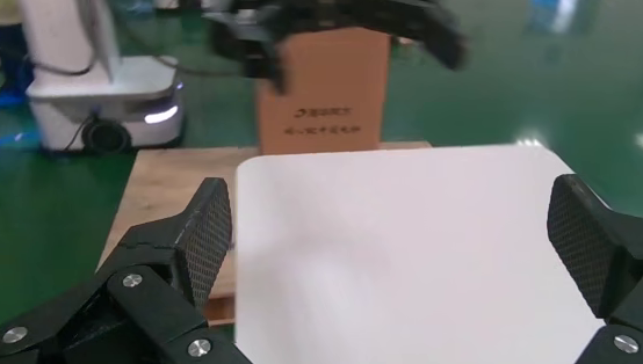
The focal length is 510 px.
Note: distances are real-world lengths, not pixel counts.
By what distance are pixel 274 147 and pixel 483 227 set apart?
1127 millimetres

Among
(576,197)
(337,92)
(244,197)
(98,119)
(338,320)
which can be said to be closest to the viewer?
(576,197)

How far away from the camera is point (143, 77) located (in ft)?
7.662

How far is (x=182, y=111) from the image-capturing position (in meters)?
2.468

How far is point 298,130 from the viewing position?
1.744 m

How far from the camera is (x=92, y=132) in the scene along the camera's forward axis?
7.352 feet

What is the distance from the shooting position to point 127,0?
3909 mm

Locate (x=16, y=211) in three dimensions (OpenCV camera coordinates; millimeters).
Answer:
(-1157, 111, 2023)

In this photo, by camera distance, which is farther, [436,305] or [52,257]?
[52,257]

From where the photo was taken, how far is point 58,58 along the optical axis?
7.054ft

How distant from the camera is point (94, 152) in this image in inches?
91.10

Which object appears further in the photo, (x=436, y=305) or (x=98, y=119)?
(x=98, y=119)

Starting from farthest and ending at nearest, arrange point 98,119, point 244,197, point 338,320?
point 98,119
point 244,197
point 338,320

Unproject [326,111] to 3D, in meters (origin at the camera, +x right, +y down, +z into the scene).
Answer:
(0.021, -0.238, 1.714)

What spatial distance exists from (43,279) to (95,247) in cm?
18.5

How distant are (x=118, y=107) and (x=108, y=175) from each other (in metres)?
0.303

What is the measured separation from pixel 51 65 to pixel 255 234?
1.820 metres

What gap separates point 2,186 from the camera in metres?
2.176

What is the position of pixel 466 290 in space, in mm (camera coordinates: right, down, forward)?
(187, 140, 645)

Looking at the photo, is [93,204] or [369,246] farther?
[93,204]

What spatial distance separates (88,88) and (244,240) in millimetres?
1767

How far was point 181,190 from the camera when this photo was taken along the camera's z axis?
1849 millimetres

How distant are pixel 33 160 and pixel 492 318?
2279mm
